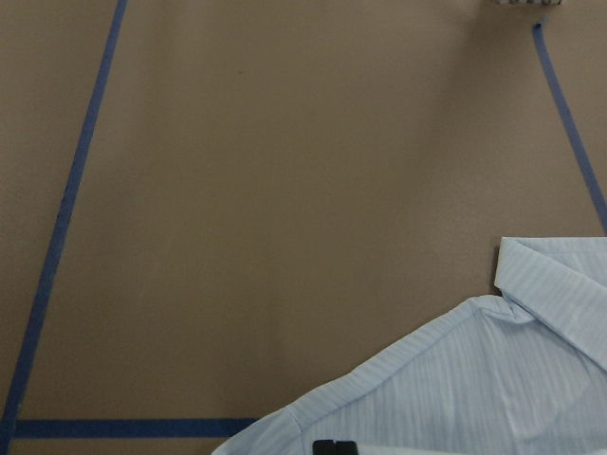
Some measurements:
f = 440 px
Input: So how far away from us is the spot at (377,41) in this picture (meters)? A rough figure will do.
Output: Looks like 0.41 meters.
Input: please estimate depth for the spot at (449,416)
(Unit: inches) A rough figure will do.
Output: Estimated at 10 inches.
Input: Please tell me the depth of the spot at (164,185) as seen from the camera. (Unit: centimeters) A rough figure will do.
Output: The camera is 34 centimeters from the spot at (164,185).
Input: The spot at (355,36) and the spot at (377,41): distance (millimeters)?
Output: Somewhere around 22 millimeters.
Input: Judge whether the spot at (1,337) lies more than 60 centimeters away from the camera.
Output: Nope.
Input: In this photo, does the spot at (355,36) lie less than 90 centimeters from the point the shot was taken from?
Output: Yep.
